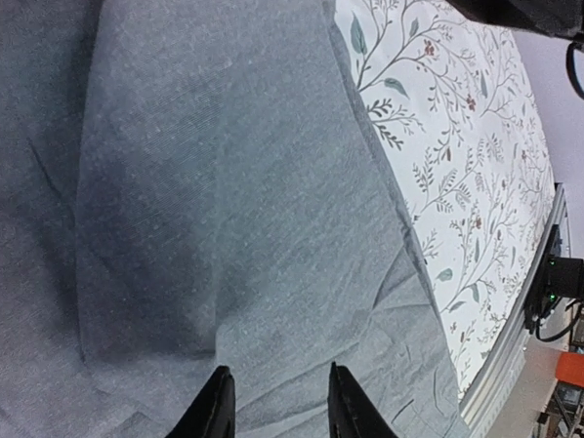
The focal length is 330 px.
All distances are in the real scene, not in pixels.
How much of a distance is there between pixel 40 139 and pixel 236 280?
10.6 centimetres

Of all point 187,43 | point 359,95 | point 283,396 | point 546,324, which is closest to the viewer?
point 187,43

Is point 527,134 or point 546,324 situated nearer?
point 527,134

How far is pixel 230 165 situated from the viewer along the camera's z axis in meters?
0.142

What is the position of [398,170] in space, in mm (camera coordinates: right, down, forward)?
(72, -33, 215)

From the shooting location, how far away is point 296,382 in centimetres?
16.9

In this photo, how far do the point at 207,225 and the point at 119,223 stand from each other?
37 millimetres

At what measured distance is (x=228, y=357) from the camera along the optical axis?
148mm

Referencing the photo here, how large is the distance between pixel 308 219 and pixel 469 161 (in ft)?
0.626

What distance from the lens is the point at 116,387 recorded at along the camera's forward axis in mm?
118

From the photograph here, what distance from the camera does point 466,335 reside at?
27.7 cm

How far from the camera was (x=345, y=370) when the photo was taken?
3.46 inches

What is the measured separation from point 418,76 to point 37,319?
0.926ft

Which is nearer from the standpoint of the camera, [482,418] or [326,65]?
[326,65]

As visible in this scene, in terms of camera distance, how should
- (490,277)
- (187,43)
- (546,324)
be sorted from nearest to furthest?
(187,43) → (490,277) → (546,324)

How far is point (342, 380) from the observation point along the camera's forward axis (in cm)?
8.2

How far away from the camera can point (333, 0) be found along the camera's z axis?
183 millimetres

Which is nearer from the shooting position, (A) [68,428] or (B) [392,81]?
(A) [68,428]

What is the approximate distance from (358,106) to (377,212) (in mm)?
64

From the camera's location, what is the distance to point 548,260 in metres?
0.410

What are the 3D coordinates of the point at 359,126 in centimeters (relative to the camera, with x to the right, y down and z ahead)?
(4.0, -5.4, 18.8)

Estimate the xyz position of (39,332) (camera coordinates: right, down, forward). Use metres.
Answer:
(-0.103, 0.047, 0.104)
